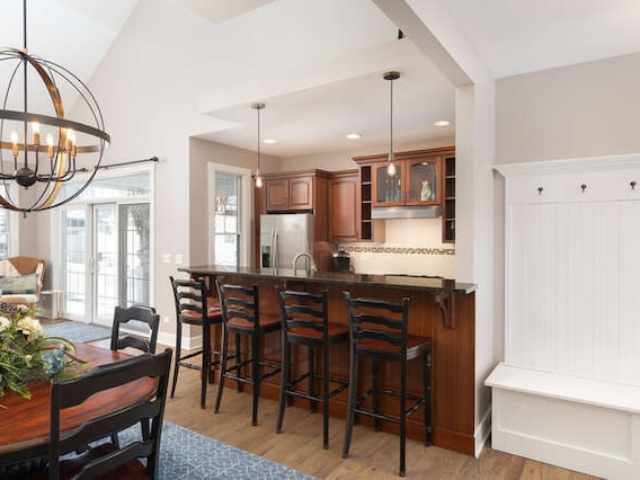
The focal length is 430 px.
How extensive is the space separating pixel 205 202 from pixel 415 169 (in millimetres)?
2674

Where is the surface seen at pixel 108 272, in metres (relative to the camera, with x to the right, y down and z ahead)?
(-3.25, 0.49, 6.61)

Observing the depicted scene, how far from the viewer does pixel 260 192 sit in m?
6.34

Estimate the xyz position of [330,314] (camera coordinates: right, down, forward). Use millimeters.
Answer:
(86, 602, 3456)

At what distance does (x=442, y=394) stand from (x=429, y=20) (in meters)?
2.36

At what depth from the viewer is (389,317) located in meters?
3.19

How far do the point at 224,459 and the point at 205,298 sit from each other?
4.18 feet

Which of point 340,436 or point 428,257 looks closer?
point 340,436

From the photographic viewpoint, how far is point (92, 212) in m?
6.84

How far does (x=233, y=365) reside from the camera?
13.2 ft

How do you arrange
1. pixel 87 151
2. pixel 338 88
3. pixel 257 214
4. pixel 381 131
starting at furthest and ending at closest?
1. pixel 257 214
2. pixel 381 131
3. pixel 338 88
4. pixel 87 151

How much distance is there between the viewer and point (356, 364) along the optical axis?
9.24ft

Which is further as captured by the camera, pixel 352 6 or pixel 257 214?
pixel 257 214

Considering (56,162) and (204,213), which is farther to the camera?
(204,213)

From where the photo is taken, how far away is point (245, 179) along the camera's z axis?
617 cm

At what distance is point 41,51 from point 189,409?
5725 millimetres

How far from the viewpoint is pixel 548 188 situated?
3149mm

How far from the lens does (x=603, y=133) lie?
117 inches

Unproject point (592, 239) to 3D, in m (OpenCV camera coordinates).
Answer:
(1.90, 0.00, 3.01)

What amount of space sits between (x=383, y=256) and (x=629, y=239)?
131 inches

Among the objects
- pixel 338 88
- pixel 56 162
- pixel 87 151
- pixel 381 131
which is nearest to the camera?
pixel 56 162

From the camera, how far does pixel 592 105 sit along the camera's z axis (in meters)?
2.99

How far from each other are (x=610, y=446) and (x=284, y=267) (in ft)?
13.3
